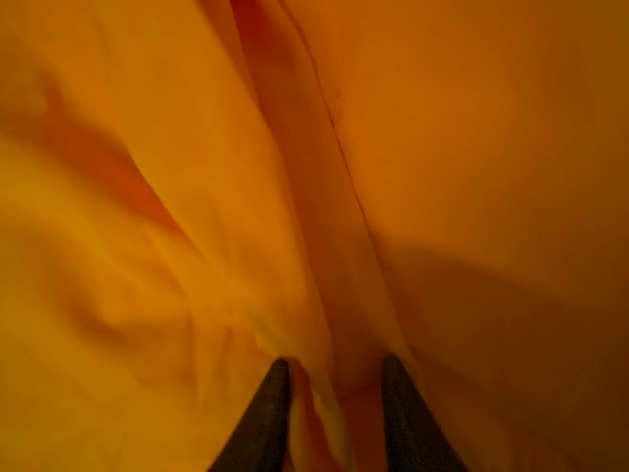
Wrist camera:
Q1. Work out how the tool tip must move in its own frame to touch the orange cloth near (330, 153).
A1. 0.001 meters left, 0.054 meters up, 0.038 meters forward

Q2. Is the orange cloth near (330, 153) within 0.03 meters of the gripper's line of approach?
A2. no

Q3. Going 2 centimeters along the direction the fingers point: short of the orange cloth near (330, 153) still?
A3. yes

